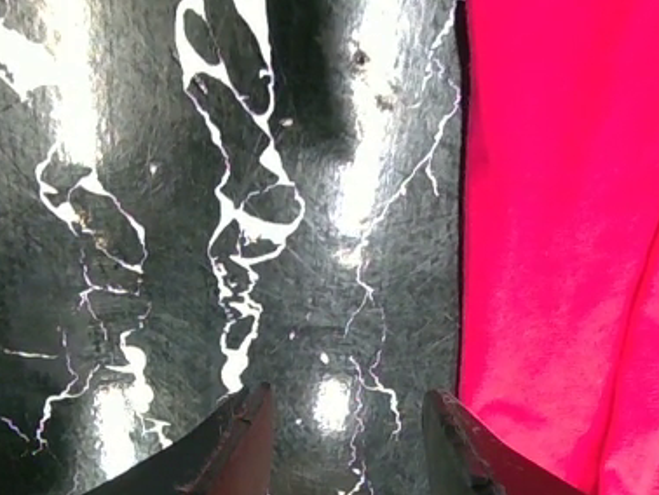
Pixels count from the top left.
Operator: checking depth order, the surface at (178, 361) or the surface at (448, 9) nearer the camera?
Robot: Should be the surface at (448, 9).
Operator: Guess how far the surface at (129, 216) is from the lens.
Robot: The camera is 20.2cm from the surface at (129, 216).
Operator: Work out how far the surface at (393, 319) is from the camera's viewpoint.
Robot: About 22.9cm from the camera.
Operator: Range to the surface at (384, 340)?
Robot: 23.3cm, roughly.
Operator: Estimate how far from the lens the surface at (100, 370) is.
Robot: Somewhere near 22.7cm.
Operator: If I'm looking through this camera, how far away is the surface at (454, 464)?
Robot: About 10.7cm from the camera.
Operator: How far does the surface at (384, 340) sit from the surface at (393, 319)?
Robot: Close to 0.9cm.
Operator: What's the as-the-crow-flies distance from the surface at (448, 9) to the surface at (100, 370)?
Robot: Estimated: 15.5cm.
